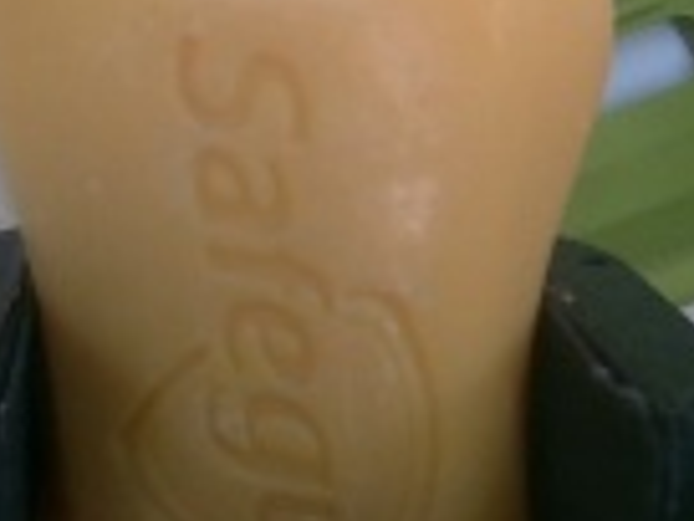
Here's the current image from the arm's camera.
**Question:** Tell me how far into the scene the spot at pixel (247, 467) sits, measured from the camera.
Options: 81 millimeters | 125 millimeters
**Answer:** 81 millimeters

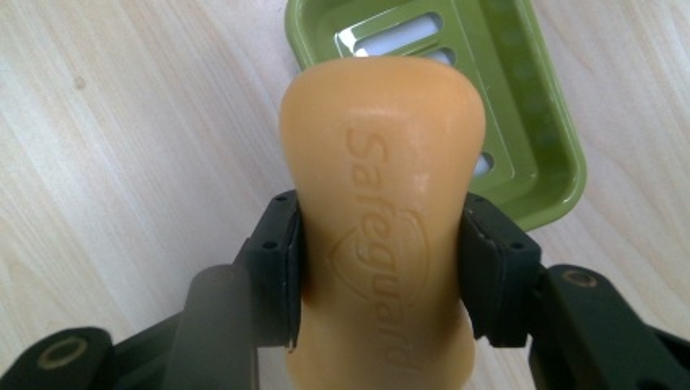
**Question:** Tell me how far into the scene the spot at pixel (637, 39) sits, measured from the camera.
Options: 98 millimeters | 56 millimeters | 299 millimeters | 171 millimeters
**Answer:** 171 millimeters

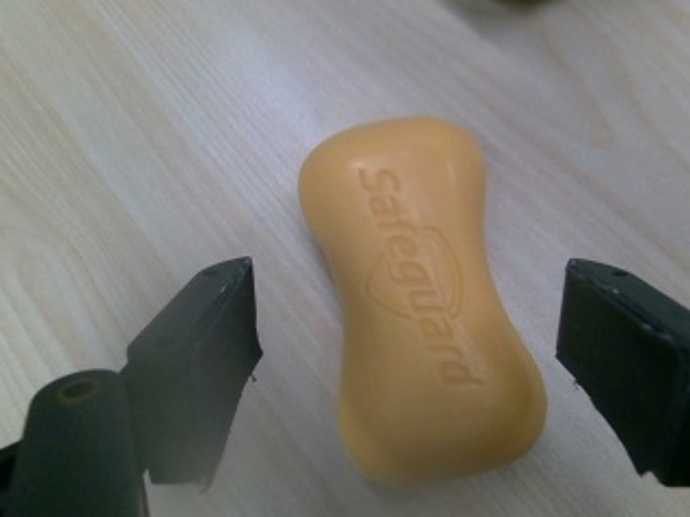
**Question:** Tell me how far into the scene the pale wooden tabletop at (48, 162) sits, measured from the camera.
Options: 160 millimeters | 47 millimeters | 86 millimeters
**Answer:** 160 millimeters

